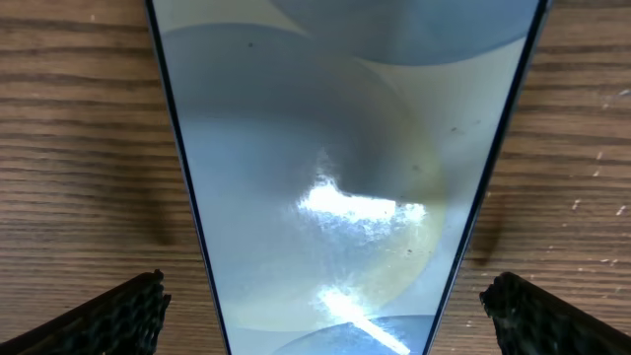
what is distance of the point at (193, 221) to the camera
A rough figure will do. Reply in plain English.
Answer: Along the camera's viewing axis, the point at (193, 221) is 0.10 metres out.
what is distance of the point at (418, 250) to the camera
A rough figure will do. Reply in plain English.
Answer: Along the camera's viewing axis, the point at (418, 250) is 0.10 metres out.
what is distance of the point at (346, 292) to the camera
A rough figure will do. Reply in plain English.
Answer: Along the camera's viewing axis, the point at (346, 292) is 0.11 metres out.
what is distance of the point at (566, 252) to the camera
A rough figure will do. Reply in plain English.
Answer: Along the camera's viewing axis, the point at (566, 252) is 0.10 metres out.
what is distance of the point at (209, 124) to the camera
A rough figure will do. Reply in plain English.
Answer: Along the camera's viewing axis, the point at (209, 124) is 0.08 metres out.
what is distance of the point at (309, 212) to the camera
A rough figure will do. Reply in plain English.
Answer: Along the camera's viewing axis, the point at (309, 212) is 0.09 metres out.
